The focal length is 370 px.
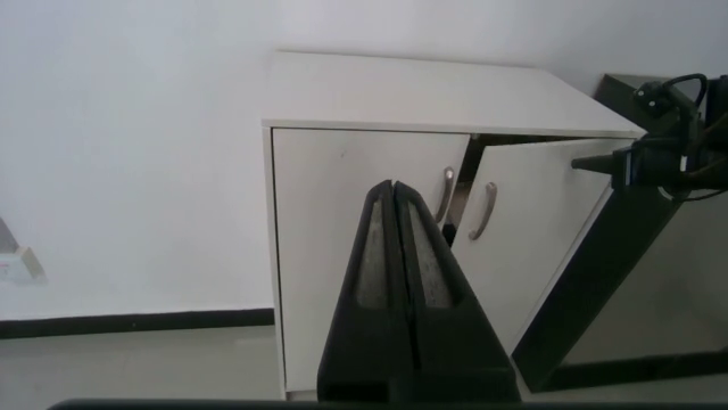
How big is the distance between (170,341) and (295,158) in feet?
2.567

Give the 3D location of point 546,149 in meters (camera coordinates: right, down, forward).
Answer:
(0.235, -0.076, 0.473)

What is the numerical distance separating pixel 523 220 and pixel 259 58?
48.6cm

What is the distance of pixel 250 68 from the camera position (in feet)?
2.012

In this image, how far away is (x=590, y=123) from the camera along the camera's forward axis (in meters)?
0.479

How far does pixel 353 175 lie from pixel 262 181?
14.09 inches

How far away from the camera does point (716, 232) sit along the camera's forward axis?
649mm

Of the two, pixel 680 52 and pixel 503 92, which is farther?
pixel 680 52

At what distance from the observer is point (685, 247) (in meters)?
0.657

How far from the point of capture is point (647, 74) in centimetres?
72.3

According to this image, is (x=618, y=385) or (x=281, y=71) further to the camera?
(x=618, y=385)

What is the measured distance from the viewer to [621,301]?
0.725 metres

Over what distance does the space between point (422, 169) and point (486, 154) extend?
82 millimetres

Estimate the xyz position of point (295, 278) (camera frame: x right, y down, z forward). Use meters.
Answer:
(-0.096, 0.098, 0.533)

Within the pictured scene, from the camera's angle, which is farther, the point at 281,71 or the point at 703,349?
the point at 703,349

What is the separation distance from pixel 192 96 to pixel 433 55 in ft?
1.370

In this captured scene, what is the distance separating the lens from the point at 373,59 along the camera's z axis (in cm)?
60.4

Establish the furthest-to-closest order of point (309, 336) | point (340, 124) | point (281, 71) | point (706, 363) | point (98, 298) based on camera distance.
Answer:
point (706, 363), point (98, 298), point (309, 336), point (281, 71), point (340, 124)

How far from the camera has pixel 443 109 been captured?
45.7cm

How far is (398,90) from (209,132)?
1.202 ft

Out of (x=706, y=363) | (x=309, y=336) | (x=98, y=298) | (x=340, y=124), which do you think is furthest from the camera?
(x=706, y=363)

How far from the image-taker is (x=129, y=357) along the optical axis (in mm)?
910

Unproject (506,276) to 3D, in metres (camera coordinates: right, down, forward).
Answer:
(0.242, 0.111, 0.621)
